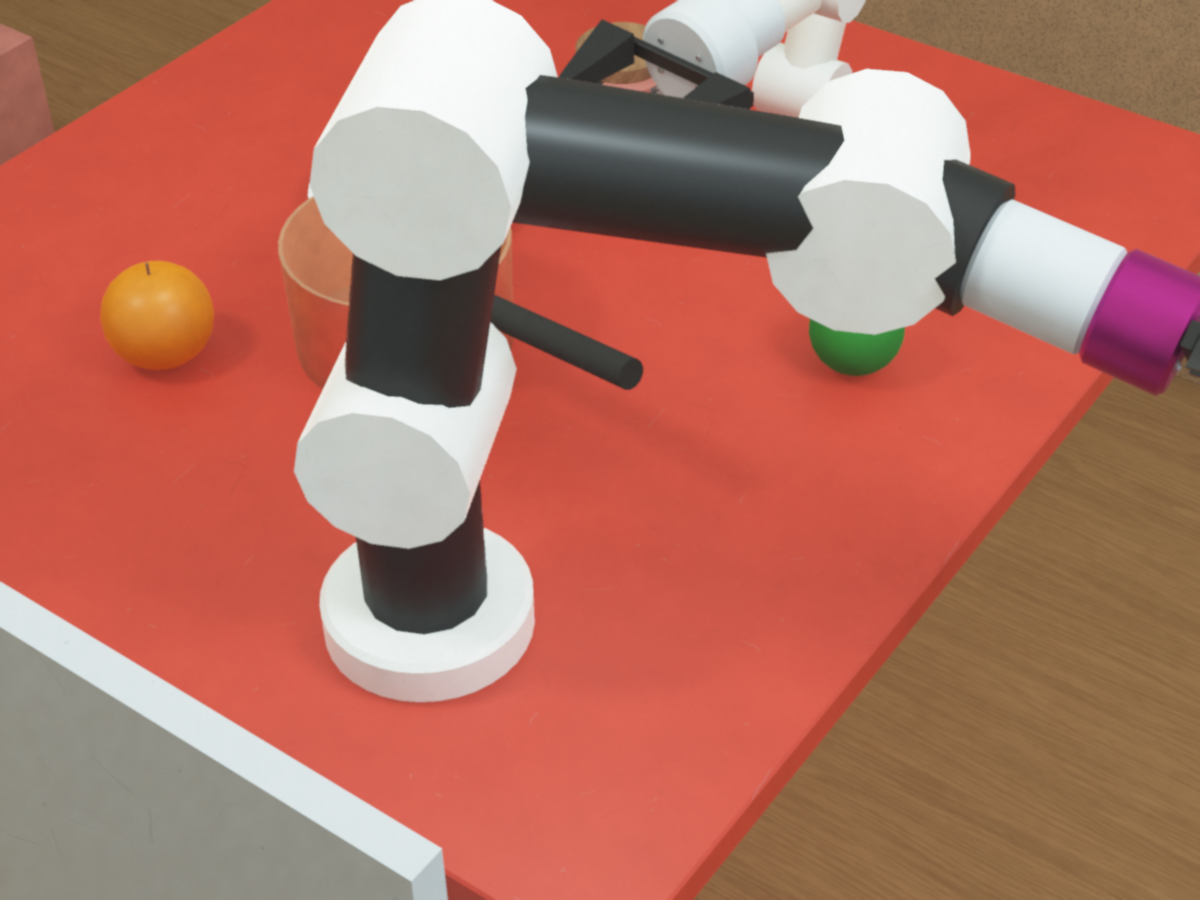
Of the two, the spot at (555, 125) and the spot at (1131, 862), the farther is the spot at (1131, 862).
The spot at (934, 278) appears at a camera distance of 1.07 m.
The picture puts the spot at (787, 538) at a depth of 1.34 m.
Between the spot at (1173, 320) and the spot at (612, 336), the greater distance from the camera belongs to the spot at (612, 336).
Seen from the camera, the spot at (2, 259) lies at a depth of 1.58 m.
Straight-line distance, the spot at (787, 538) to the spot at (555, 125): 0.43 m.
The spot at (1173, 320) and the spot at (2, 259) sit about 0.96 m from each other.
